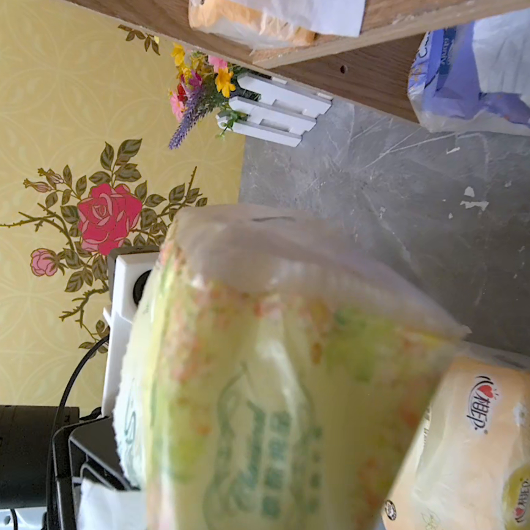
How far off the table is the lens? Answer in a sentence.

It's 26.5 centimetres up.

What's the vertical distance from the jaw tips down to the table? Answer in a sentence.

I'd estimate 22.2 centimetres.

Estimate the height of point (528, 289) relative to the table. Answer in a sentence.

Its height is 0.0 centimetres.

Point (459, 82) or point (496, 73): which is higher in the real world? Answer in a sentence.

Point (496, 73) is higher.

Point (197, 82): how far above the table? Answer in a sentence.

Its height is 15.7 centimetres.

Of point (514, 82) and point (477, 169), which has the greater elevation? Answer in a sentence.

Point (514, 82) is higher.

